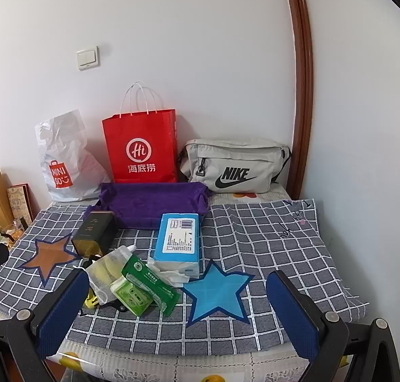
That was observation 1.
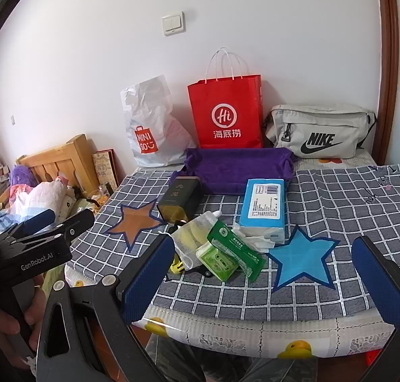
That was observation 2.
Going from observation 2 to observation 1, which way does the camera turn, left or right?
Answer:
right
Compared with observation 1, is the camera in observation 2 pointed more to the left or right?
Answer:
left
